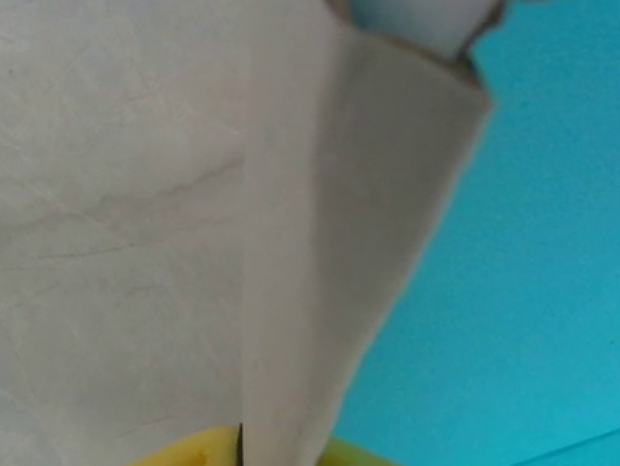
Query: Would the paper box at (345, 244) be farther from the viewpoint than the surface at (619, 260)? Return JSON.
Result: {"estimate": false}
